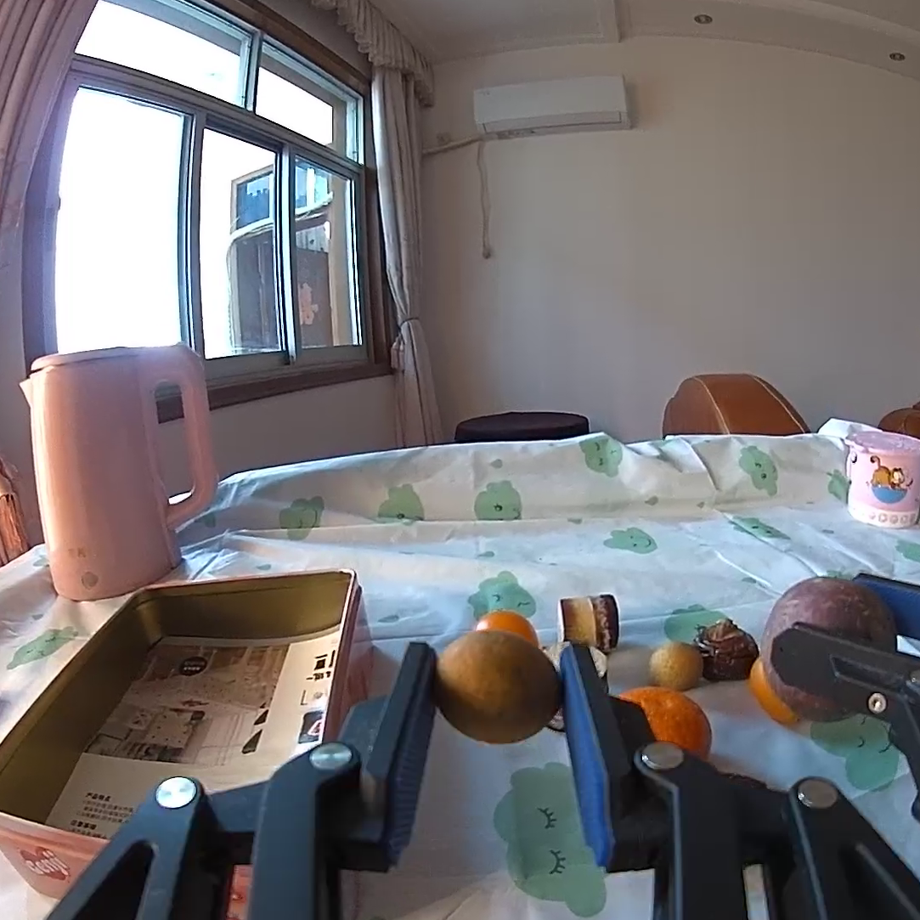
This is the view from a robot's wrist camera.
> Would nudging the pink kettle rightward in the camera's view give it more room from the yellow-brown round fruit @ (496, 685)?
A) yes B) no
B) no
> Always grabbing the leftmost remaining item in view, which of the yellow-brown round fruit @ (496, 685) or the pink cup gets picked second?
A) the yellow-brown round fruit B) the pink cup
B) the pink cup
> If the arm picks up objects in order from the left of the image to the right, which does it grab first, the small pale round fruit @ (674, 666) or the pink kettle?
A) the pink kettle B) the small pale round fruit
A) the pink kettle
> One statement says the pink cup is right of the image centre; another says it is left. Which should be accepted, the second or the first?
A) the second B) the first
B) the first
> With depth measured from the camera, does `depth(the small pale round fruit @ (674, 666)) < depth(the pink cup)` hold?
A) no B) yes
B) yes
